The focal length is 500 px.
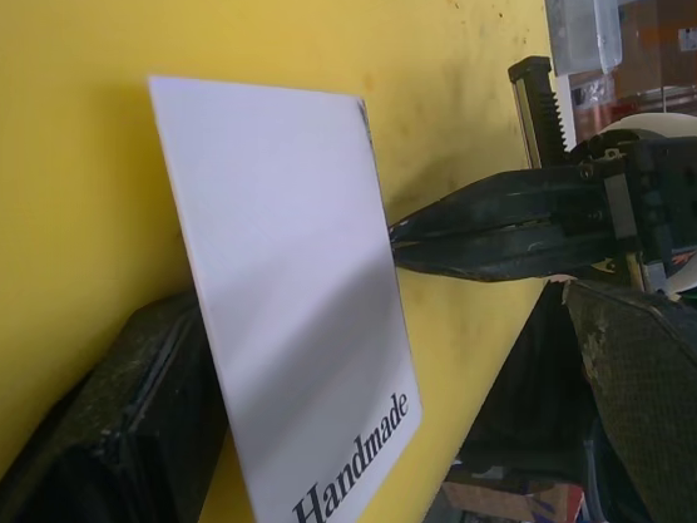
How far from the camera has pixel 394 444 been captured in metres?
0.11

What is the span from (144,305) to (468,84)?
174 mm

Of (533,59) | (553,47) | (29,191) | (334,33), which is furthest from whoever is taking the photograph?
(553,47)

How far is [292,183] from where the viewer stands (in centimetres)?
8.5

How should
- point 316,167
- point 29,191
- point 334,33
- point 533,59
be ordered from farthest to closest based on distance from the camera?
point 533,59, point 334,33, point 316,167, point 29,191

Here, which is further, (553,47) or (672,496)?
(553,47)

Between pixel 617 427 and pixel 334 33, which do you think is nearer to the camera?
pixel 617 427

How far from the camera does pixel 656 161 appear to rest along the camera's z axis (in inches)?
5.70

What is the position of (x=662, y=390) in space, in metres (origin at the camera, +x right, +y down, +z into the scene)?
(0.044, 0.018, 0.068)

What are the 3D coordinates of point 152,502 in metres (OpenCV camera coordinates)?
(-0.024, 0.030, 0.061)

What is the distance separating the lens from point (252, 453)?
7.0 centimetres

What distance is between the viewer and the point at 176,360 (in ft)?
0.21

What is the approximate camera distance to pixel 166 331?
68 millimetres

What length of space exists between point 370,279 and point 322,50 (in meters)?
0.06

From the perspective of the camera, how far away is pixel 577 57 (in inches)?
15.30

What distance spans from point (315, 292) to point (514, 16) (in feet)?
0.88

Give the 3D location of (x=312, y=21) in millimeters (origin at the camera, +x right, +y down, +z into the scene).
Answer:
(-8, -56, 116)

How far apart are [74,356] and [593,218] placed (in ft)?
0.46

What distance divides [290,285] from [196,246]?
20 mm

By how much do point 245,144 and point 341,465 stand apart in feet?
0.20

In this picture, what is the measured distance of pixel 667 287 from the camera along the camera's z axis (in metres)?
0.15

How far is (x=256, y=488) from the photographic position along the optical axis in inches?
2.77
